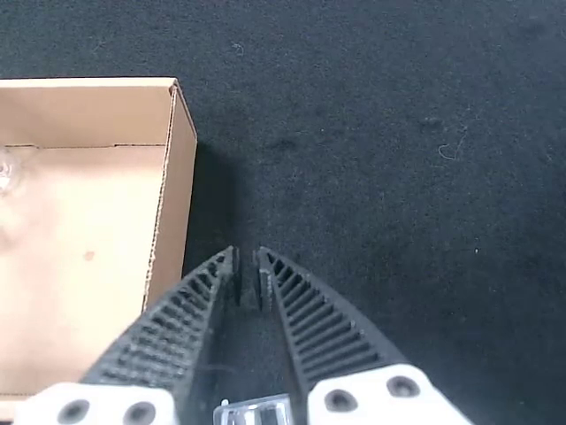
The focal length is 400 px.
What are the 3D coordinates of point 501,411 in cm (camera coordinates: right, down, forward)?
(9.8, 8.8, 17.5)

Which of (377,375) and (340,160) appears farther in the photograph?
(340,160)

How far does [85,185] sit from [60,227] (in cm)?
2.8

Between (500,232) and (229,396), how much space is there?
0.520ft

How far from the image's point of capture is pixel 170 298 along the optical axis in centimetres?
10.9

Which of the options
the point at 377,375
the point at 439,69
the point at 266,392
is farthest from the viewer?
the point at 439,69

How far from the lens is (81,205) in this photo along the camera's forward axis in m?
0.229

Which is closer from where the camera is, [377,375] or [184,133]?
[377,375]

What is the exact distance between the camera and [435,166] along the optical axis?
0.229 metres

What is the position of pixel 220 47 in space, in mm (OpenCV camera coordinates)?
(-39, -111, 277)

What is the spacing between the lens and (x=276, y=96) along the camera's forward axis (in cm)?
25.6

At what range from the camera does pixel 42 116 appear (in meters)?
0.222

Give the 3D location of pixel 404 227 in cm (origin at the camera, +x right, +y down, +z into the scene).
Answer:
(6.8, 1.0, 21.4)

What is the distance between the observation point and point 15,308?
207mm

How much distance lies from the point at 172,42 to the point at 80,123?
0.311ft

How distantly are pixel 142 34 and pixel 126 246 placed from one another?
16.1 cm

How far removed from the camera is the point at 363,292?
0.657 feet

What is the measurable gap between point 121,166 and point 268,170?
87 mm

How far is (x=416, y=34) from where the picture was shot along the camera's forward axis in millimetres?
272

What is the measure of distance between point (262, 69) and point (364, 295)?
160mm

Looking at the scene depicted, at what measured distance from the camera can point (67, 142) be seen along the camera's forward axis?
243 mm

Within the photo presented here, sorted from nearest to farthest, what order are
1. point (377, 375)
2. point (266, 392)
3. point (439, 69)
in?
point (377, 375)
point (266, 392)
point (439, 69)
